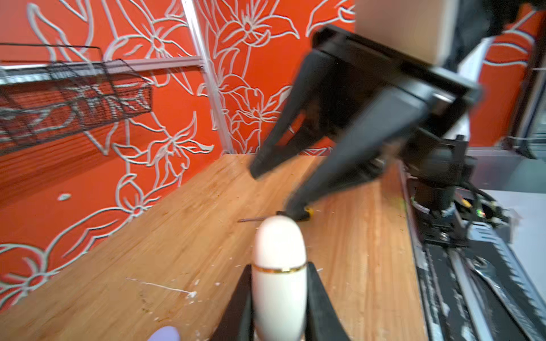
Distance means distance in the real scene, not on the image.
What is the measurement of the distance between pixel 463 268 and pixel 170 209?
27.06 inches

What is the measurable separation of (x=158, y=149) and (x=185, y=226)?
322mm

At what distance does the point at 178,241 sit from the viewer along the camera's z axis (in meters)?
0.46

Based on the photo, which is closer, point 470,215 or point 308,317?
point 308,317

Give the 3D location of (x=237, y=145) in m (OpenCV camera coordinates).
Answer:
(-0.202, -0.086, 0.973)

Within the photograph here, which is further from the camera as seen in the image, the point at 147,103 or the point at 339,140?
the point at 147,103

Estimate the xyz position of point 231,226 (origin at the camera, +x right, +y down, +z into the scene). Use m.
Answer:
(-0.114, 0.145, 0.470)

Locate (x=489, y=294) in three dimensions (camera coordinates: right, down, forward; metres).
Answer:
(0.287, 0.166, 0.259)

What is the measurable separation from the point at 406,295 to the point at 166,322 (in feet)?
1.21

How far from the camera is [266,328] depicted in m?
0.07

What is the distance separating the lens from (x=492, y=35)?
14.8 centimetres

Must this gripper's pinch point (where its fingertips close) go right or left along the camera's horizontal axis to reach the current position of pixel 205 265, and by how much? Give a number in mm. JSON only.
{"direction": "left", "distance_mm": 143}

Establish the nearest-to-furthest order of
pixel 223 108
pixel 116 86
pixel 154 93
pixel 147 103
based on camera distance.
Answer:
pixel 116 86 < pixel 147 103 < pixel 154 93 < pixel 223 108

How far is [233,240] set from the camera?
431 mm

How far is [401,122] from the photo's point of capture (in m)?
0.09

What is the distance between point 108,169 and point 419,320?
75.6 cm

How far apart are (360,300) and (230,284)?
0.704ft

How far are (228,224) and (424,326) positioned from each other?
393 millimetres

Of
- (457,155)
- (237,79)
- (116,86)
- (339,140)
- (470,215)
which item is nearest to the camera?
(339,140)

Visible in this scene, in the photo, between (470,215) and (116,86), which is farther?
(116,86)

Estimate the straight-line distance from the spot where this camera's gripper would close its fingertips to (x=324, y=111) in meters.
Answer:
0.10

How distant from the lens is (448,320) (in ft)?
0.81

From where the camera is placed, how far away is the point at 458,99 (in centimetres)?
9.4

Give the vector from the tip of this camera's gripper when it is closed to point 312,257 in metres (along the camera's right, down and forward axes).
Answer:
(0.066, 0.113, 0.263)

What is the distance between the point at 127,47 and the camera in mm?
573

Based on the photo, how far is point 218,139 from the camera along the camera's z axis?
3.084 ft

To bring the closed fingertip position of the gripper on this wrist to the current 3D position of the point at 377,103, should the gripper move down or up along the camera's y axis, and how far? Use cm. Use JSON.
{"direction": "up", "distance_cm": 7.9}
